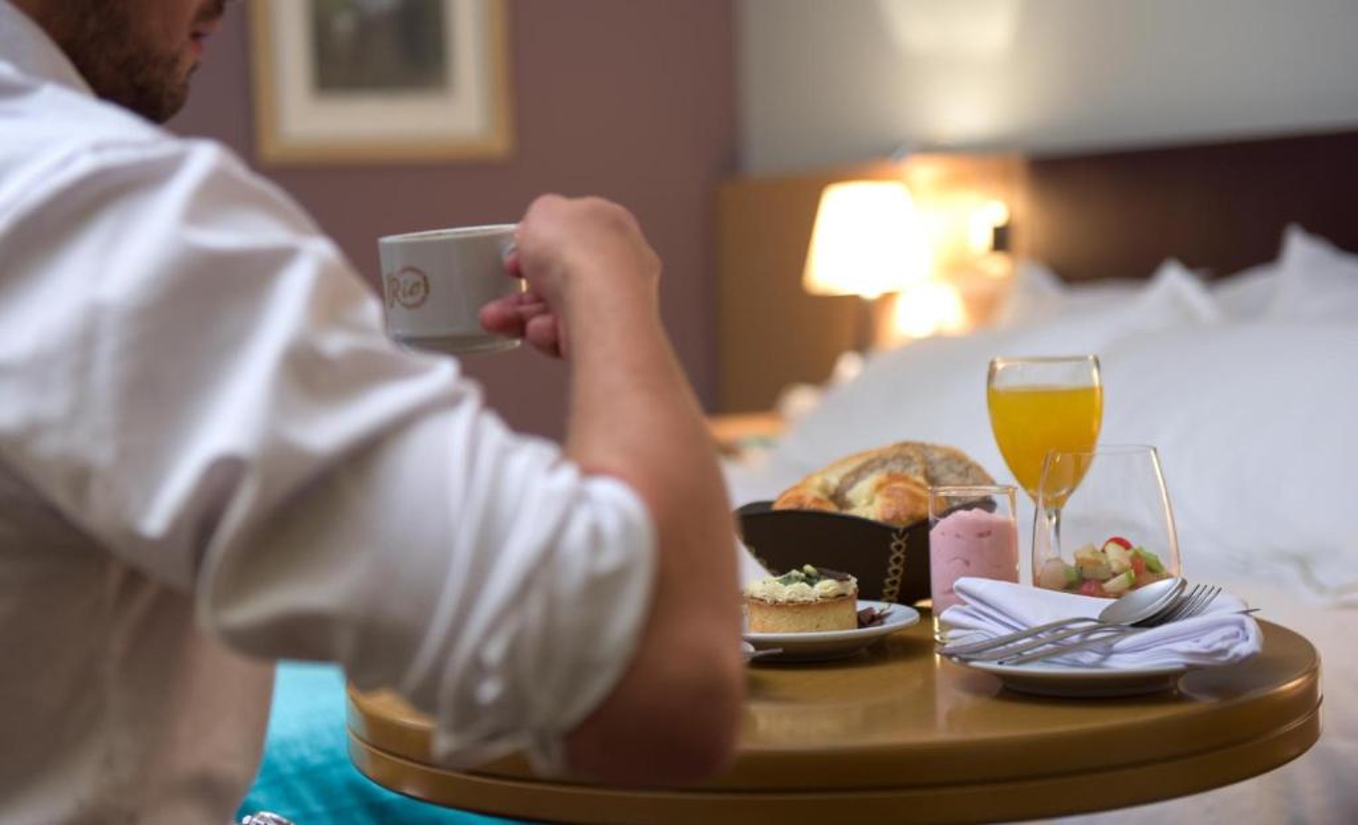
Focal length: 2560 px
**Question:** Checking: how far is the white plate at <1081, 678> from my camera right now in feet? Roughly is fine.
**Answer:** 5

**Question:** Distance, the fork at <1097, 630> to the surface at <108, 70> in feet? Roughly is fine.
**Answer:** 2

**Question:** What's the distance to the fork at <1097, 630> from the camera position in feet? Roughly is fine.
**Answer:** 5

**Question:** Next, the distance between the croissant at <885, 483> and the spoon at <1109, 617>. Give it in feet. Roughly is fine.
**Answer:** 1

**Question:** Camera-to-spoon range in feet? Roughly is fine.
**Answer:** 5

